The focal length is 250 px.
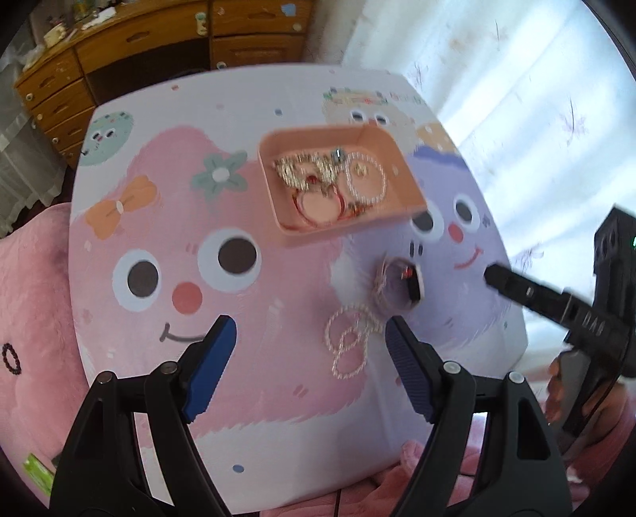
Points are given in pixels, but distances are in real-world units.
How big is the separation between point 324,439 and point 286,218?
0.255m

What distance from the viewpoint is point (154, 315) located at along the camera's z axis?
0.213m

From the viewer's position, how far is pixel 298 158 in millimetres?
302

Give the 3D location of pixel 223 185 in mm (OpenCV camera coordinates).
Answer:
(-105, -78, 272)

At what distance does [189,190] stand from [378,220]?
0.734 feet

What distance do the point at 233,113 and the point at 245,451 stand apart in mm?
437

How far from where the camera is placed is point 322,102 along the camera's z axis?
0.352m

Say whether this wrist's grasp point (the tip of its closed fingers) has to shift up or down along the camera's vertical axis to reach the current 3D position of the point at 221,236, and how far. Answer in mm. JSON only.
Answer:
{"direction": "up", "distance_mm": 50}

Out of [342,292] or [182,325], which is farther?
[342,292]

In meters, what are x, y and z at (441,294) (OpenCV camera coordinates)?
(0.173, 0.059, 0.291)

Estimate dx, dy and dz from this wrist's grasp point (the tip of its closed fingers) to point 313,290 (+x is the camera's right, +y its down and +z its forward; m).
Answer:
(0.003, 0.008, 0.128)

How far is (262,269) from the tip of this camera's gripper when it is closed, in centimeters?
13.4

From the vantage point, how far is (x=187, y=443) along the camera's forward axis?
0.137ft

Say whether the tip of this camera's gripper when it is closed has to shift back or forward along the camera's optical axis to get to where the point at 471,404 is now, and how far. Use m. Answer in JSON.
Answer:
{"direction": "back", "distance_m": 0.083}

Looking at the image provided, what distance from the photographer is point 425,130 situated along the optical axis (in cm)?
39.1

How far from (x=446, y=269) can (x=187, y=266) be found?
1.075 feet

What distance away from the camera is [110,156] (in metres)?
0.249

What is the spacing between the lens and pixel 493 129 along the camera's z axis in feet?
0.977

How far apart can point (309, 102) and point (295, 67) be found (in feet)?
0.385

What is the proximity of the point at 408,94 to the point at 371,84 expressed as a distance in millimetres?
92

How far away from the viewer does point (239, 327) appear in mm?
231

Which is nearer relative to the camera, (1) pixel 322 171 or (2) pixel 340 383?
(2) pixel 340 383

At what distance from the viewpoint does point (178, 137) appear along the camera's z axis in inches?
10.98

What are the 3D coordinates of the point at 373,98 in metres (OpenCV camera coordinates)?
(0.116, -0.286, 0.386)

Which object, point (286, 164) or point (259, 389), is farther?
point (286, 164)
